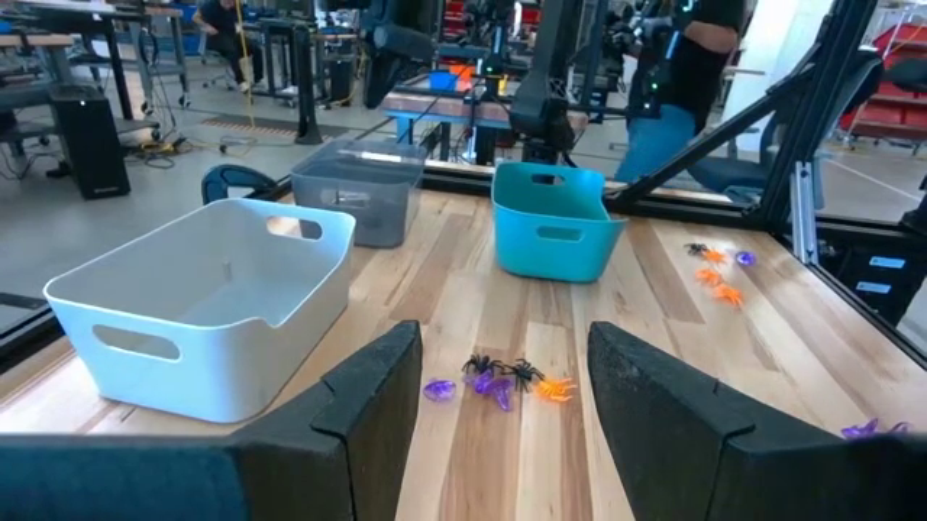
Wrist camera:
How far apart sideways are the gripper tips and the white bin at [197, 311], and in what direction (millimetres)? Reply in plain English.
The sideways correction needed to align the end effector with the white bin at [197, 311] is 246 millimeters left.

gripper-frame offset to the black spider at [523, 369] (millimetres)? Reply in plain English.
The TCP reaches the black spider at [523, 369] after a tool-frame translation of 34 millimeters right, 151 millimeters down and 227 millimeters forward.

What's the sideways correction so the jaws line up with the teal bin at [558, 232] (millimetres)? Reply in plain English.
Taken left-right from the claw, the teal bin at [558, 232] is located 82 millimeters right.

If the hand keeps moving straight where it points, how far until the fingertips are level with the white bin at [197, 311] (millimetres)? Reply in plain English.
The forward offset of the white bin at [197, 311] from the gripper's fingertips along the gripper's axis is 271 millimeters.

Distance of the teal bin at [558, 232] from the lens (millimetres)? Reply in plain English.
From the lens, the teal bin at [558, 232] is about 483 millimeters away.

